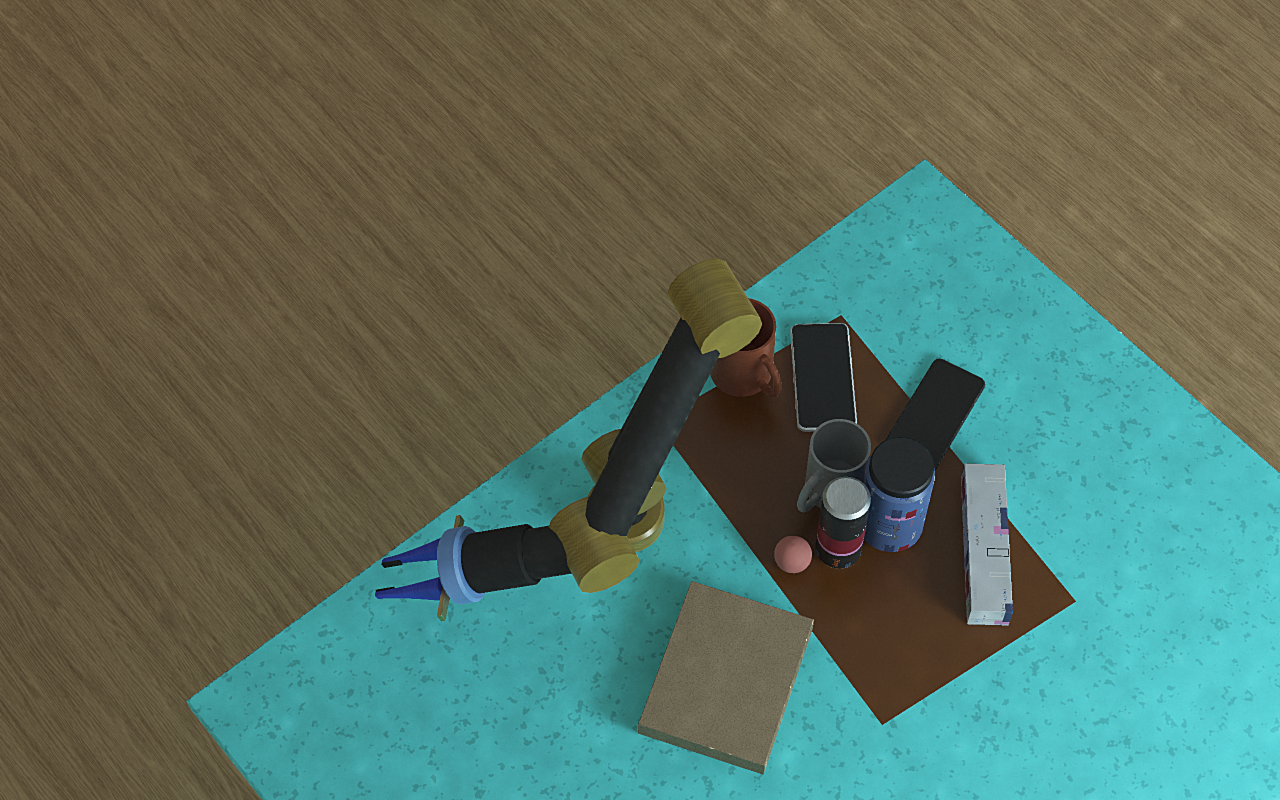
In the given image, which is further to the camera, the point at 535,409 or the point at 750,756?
the point at 535,409

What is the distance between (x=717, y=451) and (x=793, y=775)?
0.41m

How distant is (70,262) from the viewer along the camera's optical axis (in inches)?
133.31

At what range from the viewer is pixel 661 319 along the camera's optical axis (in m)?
3.32

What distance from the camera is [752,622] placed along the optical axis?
2.38m

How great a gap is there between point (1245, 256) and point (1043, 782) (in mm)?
1334

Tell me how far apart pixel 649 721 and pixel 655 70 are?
152.9 cm

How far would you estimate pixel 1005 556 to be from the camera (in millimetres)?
2414

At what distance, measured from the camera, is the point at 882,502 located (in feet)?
7.73

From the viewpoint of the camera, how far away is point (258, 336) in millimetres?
3315

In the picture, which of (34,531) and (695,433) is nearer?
(695,433)

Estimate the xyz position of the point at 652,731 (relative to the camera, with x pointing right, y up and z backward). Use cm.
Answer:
(1.4, -36.1, -233.1)

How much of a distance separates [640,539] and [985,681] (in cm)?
41.8

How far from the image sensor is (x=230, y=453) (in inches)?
126.53

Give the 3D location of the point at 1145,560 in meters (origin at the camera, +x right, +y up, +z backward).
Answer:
(0.579, -0.184, -2.451)

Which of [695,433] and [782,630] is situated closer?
[782,630]

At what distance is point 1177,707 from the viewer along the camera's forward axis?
7.750 ft
